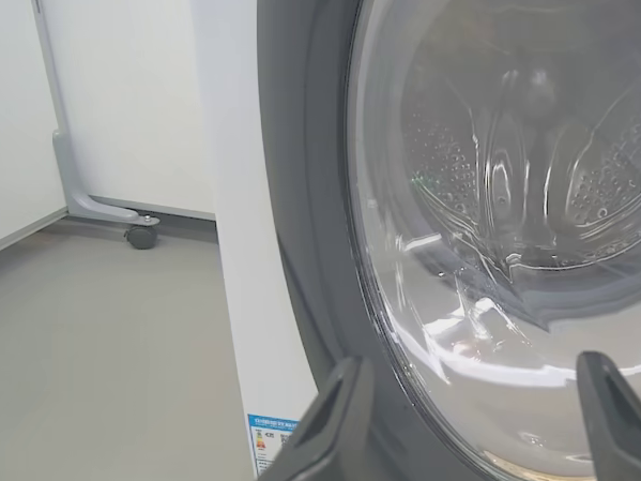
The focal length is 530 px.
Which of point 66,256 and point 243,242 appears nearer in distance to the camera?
point 243,242

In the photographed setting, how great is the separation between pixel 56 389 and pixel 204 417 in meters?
0.228

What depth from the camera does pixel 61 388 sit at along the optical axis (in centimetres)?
84.3

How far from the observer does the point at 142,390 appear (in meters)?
0.828

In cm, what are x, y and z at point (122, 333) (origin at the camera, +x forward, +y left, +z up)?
(95.7, 31.3, -15.4)

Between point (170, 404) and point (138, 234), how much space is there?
52.7 cm

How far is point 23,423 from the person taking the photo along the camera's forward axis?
78.1 centimetres

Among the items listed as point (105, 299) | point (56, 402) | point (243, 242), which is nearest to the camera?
point (243, 242)

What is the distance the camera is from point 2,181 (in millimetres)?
1120

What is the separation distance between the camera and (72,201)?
4.137 ft

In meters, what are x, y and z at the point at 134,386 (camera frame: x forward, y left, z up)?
(0.839, 0.261, -0.212)

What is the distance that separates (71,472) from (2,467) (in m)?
0.085

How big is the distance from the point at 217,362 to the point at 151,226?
46.6 cm

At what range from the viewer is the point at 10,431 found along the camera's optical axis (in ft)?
2.533

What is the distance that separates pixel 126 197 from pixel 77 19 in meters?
0.346

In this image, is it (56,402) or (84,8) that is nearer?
(56,402)

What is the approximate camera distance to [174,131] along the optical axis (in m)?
1.145

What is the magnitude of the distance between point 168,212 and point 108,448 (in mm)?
613

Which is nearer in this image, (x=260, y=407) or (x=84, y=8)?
(x=260, y=407)

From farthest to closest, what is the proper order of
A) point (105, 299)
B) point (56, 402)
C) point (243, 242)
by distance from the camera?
1. point (105, 299)
2. point (56, 402)
3. point (243, 242)

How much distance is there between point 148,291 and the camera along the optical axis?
1.076 meters

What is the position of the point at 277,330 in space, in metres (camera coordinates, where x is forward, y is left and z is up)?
(0.521, 0.038, -0.086)

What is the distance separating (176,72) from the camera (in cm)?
108.8
